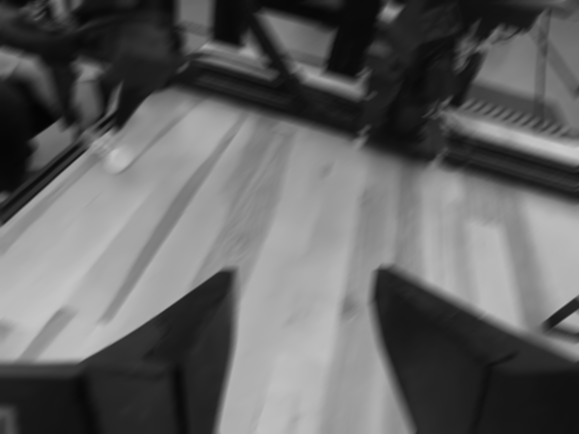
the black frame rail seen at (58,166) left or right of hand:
left
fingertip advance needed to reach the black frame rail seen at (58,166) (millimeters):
322
